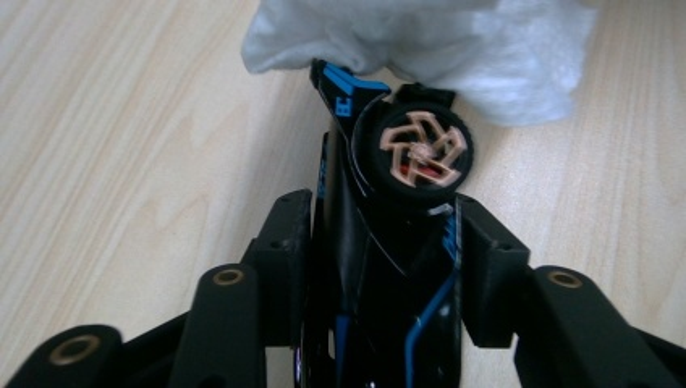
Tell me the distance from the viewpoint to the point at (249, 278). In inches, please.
Approximately 2.6 inches
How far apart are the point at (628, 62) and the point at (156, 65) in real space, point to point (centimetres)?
Approximately 20.0 centimetres
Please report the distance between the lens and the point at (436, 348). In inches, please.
Approximately 2.9 inches
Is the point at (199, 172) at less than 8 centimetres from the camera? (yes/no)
No
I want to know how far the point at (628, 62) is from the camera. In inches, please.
Approximately 5.4 inches
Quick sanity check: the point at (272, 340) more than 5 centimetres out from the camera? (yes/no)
Yes
